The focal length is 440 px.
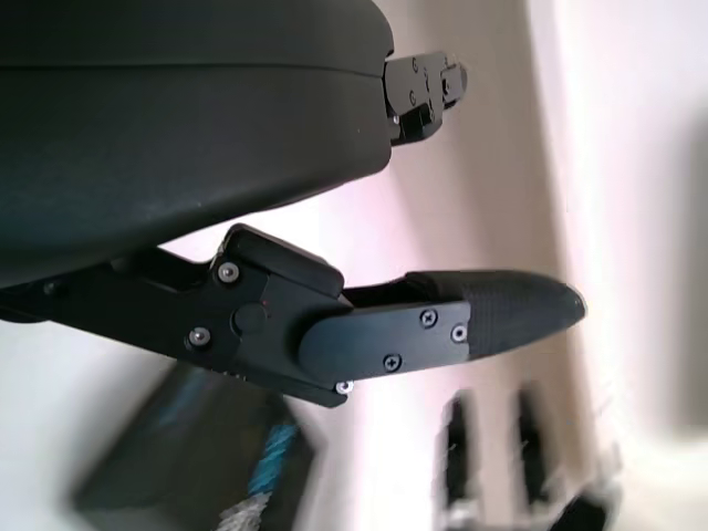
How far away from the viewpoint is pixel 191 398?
0.178 m

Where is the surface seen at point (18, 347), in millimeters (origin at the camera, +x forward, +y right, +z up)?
(139, -109, -28)

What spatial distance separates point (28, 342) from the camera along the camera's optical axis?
14.1 centimetres

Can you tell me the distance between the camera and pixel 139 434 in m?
0.166

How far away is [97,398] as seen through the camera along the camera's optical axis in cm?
15.9

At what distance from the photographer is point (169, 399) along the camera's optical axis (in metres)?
0.177

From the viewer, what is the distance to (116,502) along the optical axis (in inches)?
5.66

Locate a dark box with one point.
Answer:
(188, 464)

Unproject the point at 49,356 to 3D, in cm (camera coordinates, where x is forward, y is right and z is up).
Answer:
(14.6, -10.4, -3.2)

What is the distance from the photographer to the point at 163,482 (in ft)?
0.490

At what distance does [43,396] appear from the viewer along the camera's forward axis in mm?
143
